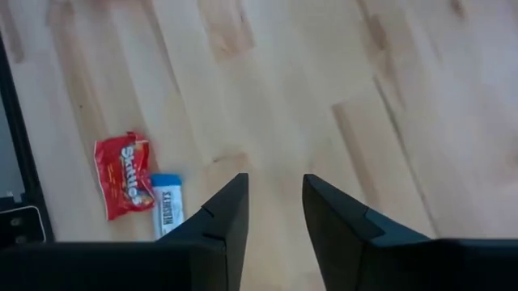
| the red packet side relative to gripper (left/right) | Left |
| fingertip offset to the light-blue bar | Left: 9.5 centimetres; down: 8.7 centimetres; forward: 11.7 centimetres |
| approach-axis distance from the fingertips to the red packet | 13.3 centimetres |
